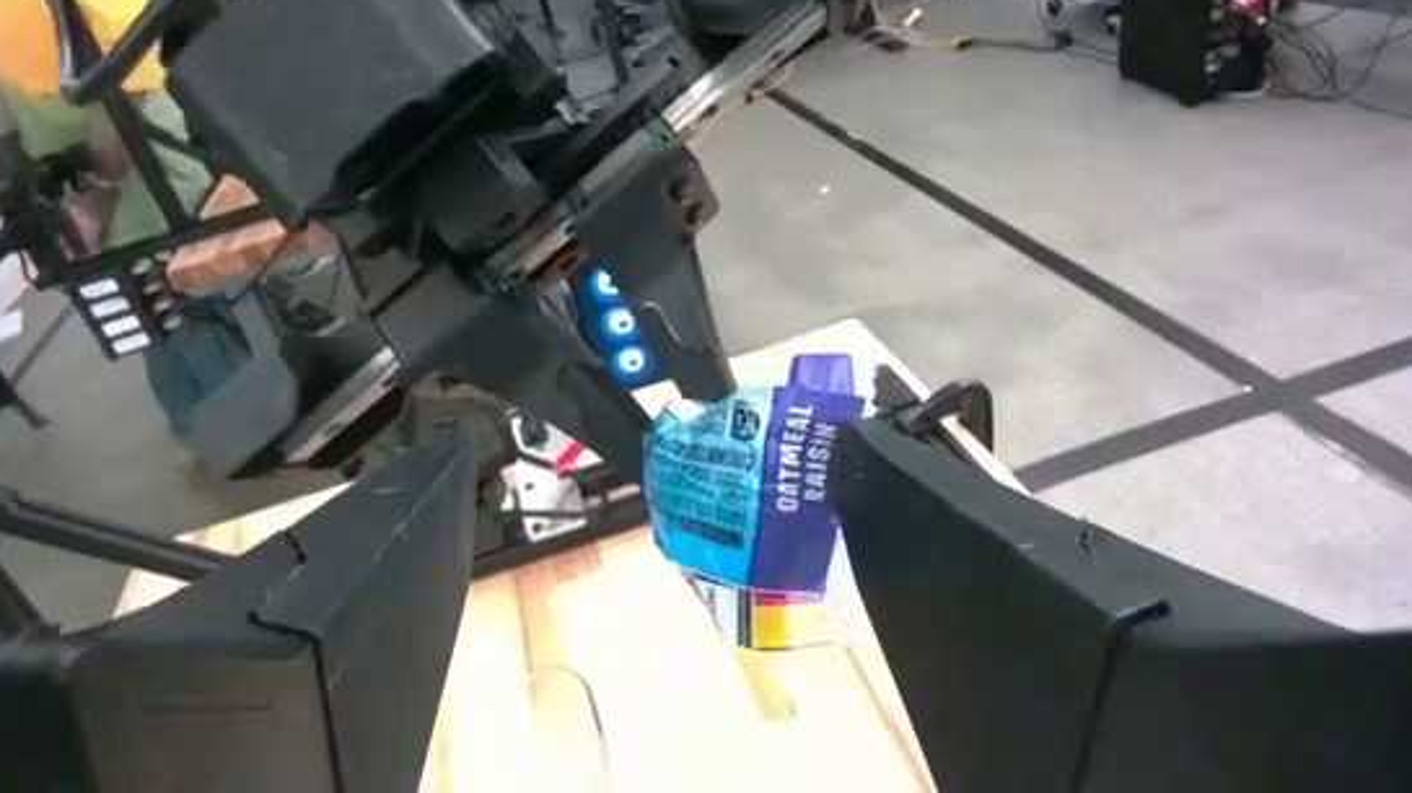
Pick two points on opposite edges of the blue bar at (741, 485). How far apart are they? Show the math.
Physical size ≈ 2.9 cm
Edges: (722, 583), (761, 388)
Size in the image = √((761 − 722)² + (583 − 388)²) = 199 px
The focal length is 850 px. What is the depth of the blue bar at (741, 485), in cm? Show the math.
Distance = focal length × physical size / size in the image = 850 × 2.9 / 199 = 12.4 cm
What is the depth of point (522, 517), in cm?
70.3
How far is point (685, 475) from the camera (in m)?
0.128
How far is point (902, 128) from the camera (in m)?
3.502
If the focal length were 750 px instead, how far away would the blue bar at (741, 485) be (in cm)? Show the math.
Distance = focal length × physical size / size in the image = 750 × 2.9 / 199 = 10.9 cm
